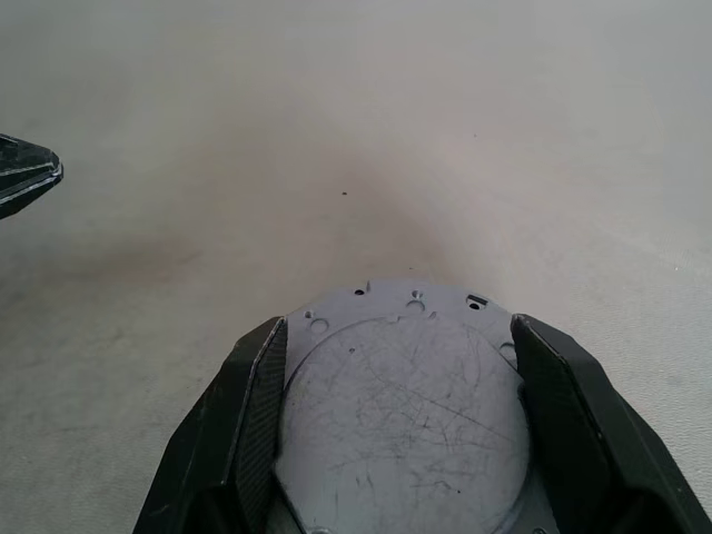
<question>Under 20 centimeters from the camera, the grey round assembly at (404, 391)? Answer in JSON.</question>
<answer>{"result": true}</answer>
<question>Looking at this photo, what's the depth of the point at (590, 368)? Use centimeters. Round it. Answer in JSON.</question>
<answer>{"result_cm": 8}</answer>
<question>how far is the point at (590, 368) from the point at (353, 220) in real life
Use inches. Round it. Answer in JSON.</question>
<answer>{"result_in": 4}</answer>
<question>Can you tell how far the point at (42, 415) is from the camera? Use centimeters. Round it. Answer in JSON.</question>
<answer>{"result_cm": 11}</answer>
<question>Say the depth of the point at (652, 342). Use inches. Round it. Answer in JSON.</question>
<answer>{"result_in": 5}</answer>
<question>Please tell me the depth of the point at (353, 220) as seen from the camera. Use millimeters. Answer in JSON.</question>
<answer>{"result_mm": 155}</answer>
